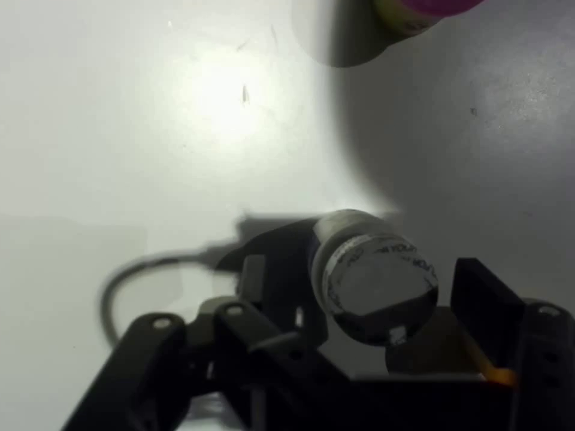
In the depth comparison of the spot at pixel (433, 206) and the small foil-topped bottle at (378, 287), the closer one is the small foil-topped bottle at (378, 287).
As for the spot at pixel (420, 285) and the spot at pixel (193, 239), the farther away is the spot at pixel (193, 239).
The small foil-topped bottle at (378, 287) and the spot at pixel (117, 73) sit about 17.4 cm from each other.
Along the camera's viewing axis, the spot at pixel (214, 175) is 23.5 cm out.
The spot at pixel (165, 341) lies at roughly 10.5 cm from the camera.
From the lens, the spot at pixel (117, 73) is about 22.9 cm away.
